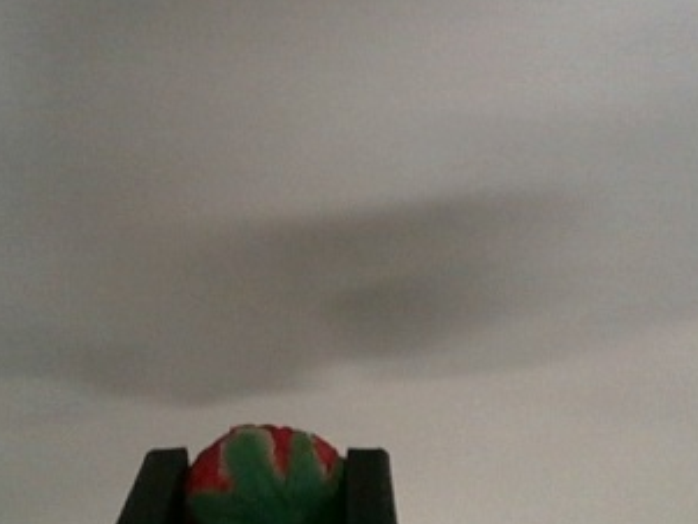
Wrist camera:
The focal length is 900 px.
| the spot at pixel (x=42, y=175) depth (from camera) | 17 centimeters |
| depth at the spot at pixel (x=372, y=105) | 16 centimeters |
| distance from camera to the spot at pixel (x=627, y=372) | 21 centimeters |
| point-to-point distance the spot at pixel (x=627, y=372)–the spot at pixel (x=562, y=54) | 8 centimeters |
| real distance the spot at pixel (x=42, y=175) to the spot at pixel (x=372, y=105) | 7 centimeters |
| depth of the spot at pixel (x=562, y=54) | 16 centimeters |
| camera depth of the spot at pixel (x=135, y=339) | 20 centimeters |
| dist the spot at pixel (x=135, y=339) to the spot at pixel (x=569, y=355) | 10 centimeters |
